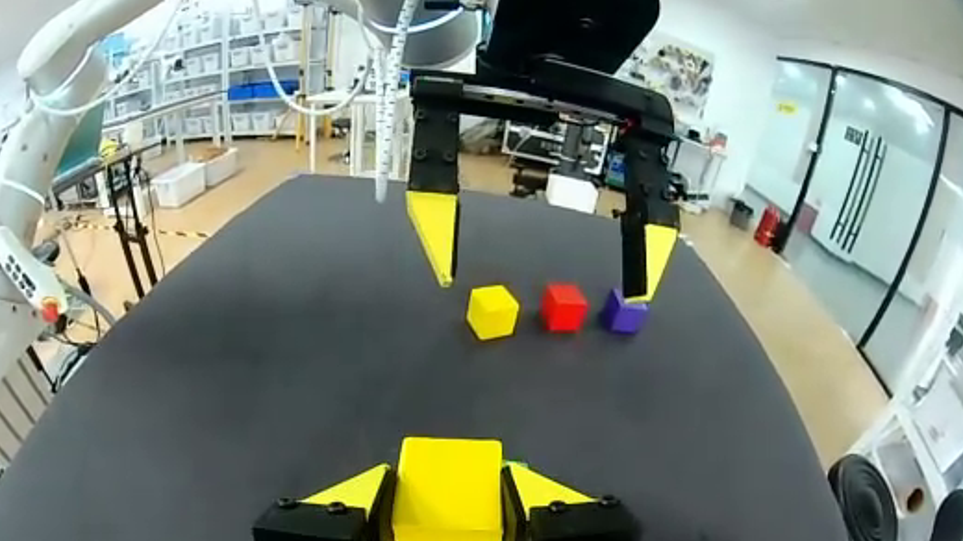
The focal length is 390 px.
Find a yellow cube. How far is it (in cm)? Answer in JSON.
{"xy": [493, 312], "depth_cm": 30.7}
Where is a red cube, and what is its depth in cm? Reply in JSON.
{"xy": [563, 308], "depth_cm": 32.8}
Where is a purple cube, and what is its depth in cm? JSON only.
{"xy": [625, 317], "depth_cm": 34.3}
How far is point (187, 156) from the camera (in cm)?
266.2
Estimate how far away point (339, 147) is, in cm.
346.9
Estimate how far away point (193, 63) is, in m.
3.127
